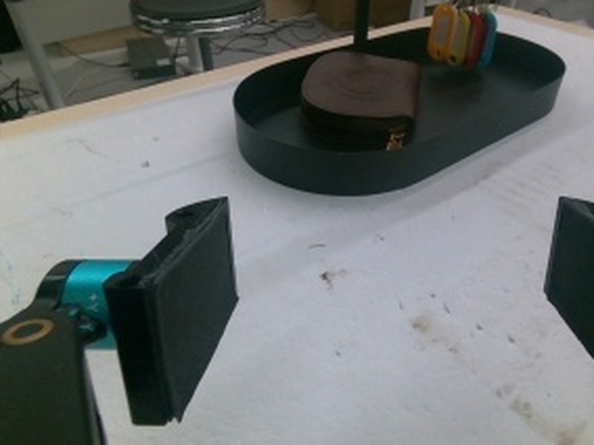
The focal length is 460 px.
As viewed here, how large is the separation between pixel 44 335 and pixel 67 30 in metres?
1.87

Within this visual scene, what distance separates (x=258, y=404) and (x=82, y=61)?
2.41m

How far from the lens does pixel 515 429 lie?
15.8 centimetres

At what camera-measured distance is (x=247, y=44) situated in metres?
2.32

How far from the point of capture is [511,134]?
32.4cm

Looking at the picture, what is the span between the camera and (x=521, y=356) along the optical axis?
0.592ft

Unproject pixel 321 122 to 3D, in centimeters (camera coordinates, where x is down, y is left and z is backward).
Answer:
(-7.0, -1.8, -31.7)

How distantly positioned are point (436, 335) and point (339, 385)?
4.8 centimetres

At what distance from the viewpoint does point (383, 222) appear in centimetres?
25.3

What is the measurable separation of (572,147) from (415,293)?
0.20 meters

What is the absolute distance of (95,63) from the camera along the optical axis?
7.246ft

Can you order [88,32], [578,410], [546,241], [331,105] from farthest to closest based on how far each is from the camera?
1. [88,32]
2. [331,105]
3. [546,241]
4. [578,410]

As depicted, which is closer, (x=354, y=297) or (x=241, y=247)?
(x=354, y=297)

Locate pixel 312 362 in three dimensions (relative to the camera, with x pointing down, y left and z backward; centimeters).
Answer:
(5.7, -0.7, -18.6)

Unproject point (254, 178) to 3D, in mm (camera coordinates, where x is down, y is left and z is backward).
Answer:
(-28, 26, -292)

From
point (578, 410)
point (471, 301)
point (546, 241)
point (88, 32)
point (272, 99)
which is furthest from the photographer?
point (88, 32)

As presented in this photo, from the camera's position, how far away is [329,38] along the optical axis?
2.39 metres

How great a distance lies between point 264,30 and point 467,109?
7.705ft

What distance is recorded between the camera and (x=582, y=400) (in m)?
0.16

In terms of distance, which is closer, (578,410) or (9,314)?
(578,410)

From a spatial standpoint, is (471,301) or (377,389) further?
(471,301)

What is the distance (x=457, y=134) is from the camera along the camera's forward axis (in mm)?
282

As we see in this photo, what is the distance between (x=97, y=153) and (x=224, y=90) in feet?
0.41
